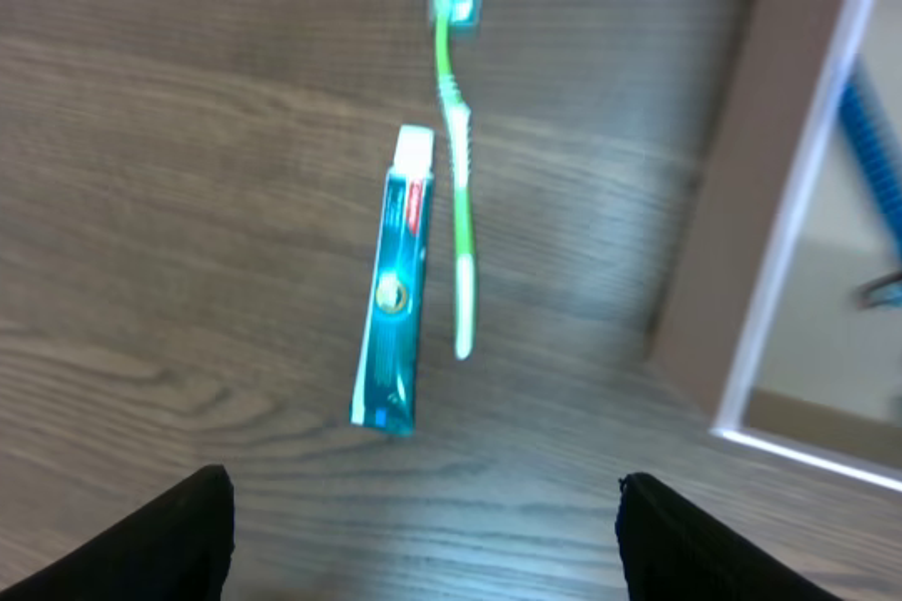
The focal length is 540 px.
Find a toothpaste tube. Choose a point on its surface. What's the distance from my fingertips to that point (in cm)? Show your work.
Where the fingertips would meet: at (426, 494), depth: about 9.5 cm
Toothpaste tube: at (383, 399), depth: about 26.4 cm
Forward = object depth - fingertip depth = 26.4 - 9.5 = 16.9 cm
Right of the fingertips: about -2.3 cm
Down from the fingertips: about 1.4 cm
Total distance = sqrt(forward^2 + right^2 + down^2) = sqrt(16.9^2 + (-2.3)^2 + 1.4^2) = 17.1 cm
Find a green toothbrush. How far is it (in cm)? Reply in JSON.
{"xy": [456, 111], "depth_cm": 25.3}
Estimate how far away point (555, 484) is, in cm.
26.0
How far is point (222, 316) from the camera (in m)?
0.288
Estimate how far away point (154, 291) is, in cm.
29.5
